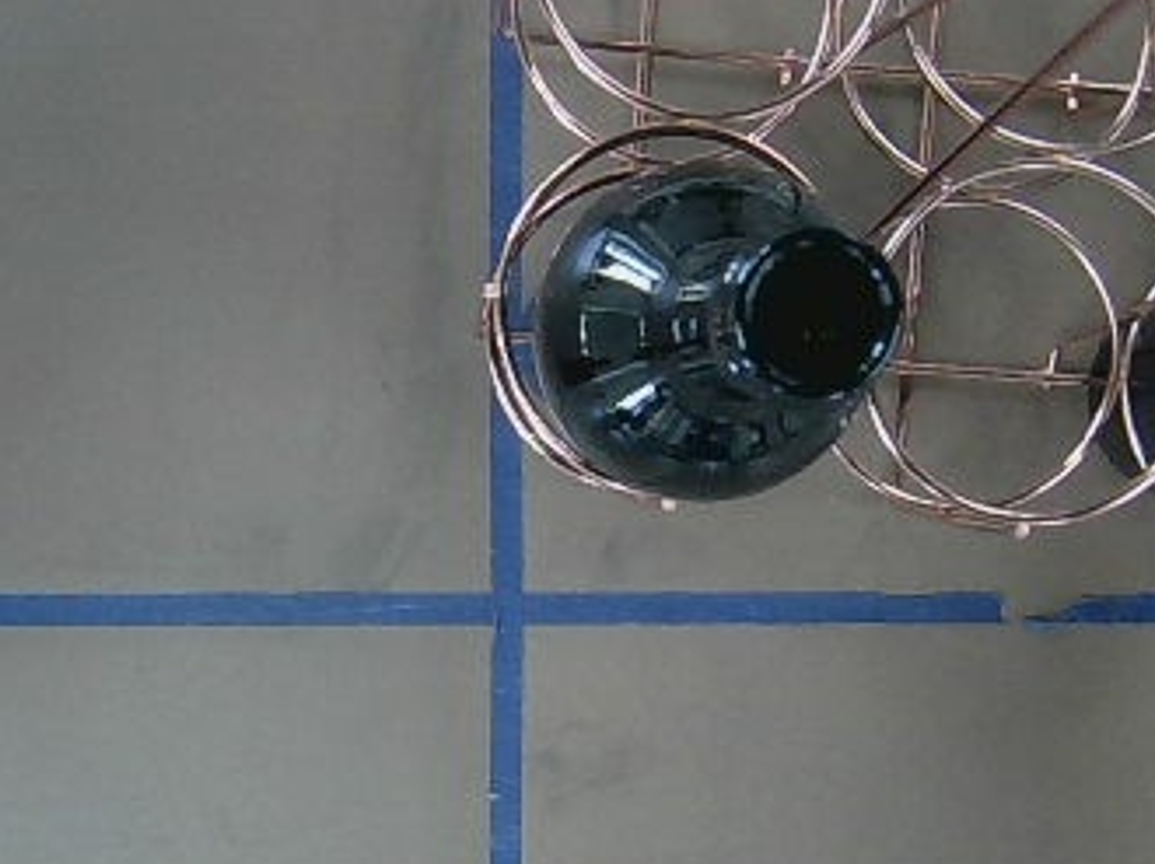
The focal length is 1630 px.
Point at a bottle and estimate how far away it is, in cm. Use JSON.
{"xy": [715, 330], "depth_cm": 25.6}
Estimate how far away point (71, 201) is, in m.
0.492
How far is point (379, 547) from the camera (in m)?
0.503
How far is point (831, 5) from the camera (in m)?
0.474
